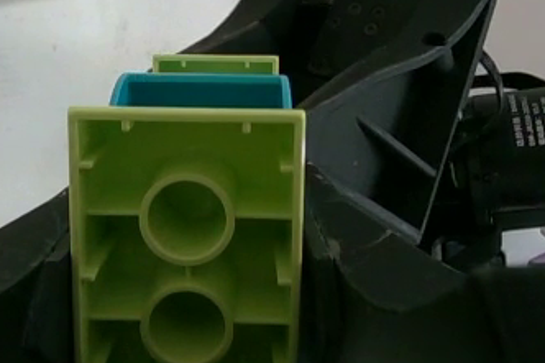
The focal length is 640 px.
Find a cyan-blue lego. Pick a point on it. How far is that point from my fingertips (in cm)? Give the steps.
Where the fingertips would meet: pixel (217, 161), depth ≈ 14.9 cm
Cyan-blue lego: pixel (230, 91), depth ≈ 11.5 cm
Ahead = object depth − fingertip depth = 11.5 − 14.9 = -3.4 cm
Right of the fingertips ≈ 0.4 cm
Down from the fingertips ≈ -1.6 cm
Distance = √(ahead² + right² + down²) = √((-3.4)² + 0.4² + (-1.6)²) = 3.8 cm
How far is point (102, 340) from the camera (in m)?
0.100
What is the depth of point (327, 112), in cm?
17.6
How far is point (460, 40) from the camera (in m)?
0.234
